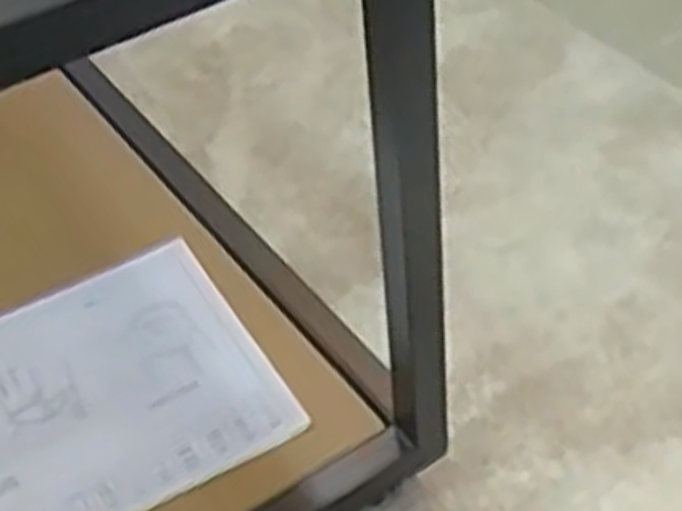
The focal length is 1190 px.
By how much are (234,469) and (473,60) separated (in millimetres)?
529

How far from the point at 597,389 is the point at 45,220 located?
0.42 m

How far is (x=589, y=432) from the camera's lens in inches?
32.05

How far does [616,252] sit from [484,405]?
0.19 metres

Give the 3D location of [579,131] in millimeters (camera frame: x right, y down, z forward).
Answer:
(211, -110, 1042)

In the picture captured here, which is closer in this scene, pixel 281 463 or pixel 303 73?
pixel 281 463

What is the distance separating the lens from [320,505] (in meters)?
0.72

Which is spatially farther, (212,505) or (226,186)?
(226,186)

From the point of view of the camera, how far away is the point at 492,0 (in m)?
1.18

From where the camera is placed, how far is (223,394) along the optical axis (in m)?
0.77

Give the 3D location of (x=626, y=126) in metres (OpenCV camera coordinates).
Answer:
(0.253, -0.114, 1.043)

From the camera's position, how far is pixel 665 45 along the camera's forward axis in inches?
46.73

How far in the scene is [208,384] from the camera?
78.0 centimetres

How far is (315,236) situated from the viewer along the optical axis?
0.99 metres

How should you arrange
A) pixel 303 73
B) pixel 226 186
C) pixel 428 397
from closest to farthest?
1. pixel 428 397
2. pixel 226 186
3. pixel 303 73

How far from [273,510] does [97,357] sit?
176 mm

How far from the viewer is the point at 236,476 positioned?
0.74 meters

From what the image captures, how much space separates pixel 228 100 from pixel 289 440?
0.44 meters

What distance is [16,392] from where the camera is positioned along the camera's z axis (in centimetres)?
79.1

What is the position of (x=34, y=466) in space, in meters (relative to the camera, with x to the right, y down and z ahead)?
(-0.190, 0.131, 0.746)

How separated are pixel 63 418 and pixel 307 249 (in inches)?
10.91

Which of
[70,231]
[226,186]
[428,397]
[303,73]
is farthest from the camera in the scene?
[303,73]

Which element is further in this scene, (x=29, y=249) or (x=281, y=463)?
(x=29, y=249)
